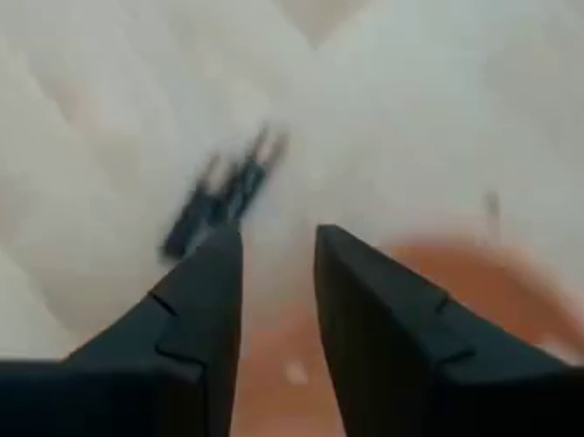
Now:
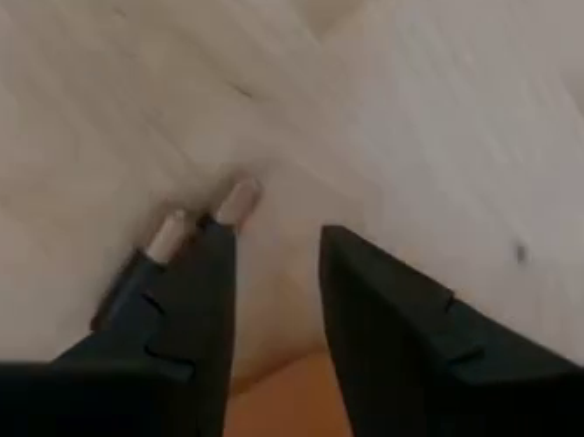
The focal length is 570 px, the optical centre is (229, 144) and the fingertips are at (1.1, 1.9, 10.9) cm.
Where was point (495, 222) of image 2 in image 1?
[466, 175]
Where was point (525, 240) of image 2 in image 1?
[496, 193]
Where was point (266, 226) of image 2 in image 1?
[289, 172]
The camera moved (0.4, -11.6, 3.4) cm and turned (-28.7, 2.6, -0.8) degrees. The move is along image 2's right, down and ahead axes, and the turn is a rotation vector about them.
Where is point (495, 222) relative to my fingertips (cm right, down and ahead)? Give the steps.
In image 1: (466, 175)
Lens distortion: small
With the camera's turn undone = (466, 175) rotated by (28.7, -2.6, 0.8) degrees = (460, -123)
Disparity in y = -123 - 222 = -345 px
Pixels from centre = -123 - 144 = -267 px
Depth = (focal length * move down - pixels from centre * move ahead) / disparity = (570 * (-11.6) - (-267) * 3.4) / (-345) = (-6612 - (-907.8)) / (-345) = -5704.2 / (-345) = 16.5 cm
Right of the camera = (x - centre x) * depth / focal length = (495 - 229) * 16.5 / 570 = 7.7 cm
Down from the camera = (y - centre y) * depth / focal length = (222 - 144) * 16.5 / 570 = 2.3 cm
Offset = (right, down, depth) - fingertips = (7.7, 2.3, 16.5) - (1.1, 1.9, 10.9) = (6.6, 0.4, 5.6) cm
Would the fingertips close on that exact spot? no
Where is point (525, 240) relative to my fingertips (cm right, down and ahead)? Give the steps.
In image 1: (496, 193)
Lens distortion: small
With the camera's turn undone = (496, 193) rotated by (28.7, -2.6, 0.8) degrees = (487, -101)
Disparity in y = -101 - 240 = -341 px
Pixels from centre = -101 - 144 = -245 px
Depth = (focal length * move down - pixels from centre * move ahead) / disparity = (570 * (-11.6) - (-245) * 3.4) / (-341) = (-6612 - (-833)) / (-341) = -5779 / (-341) = 16.9 cm
Right of the camera = (x - centre x) * depth / focal length = (525 - 229) * 16.9 / 570 = 8.8 cm
Down from the camera = (y - centre y) * depth / focal length = (240 - 144) * 16.9 / 570 = 2.8 cm
Offset = (right, down, depth) - fingertips = (8.8, 2.8, 16.9) - (1.1, 1.9, 10.9) = (7.7, 0.9, 6.0) cm
Would the fingertips close on that exact spot? no
